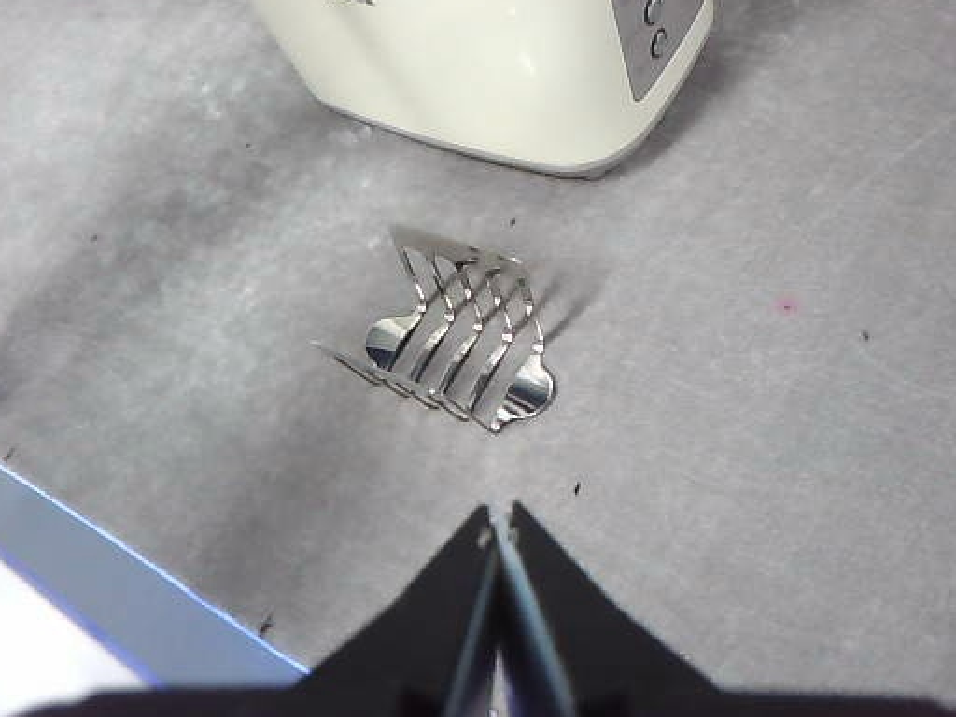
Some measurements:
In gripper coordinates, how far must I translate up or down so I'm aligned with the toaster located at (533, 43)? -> up 2.7 in
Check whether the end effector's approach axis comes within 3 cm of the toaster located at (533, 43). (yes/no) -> no
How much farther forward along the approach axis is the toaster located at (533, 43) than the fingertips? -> 11.8 in
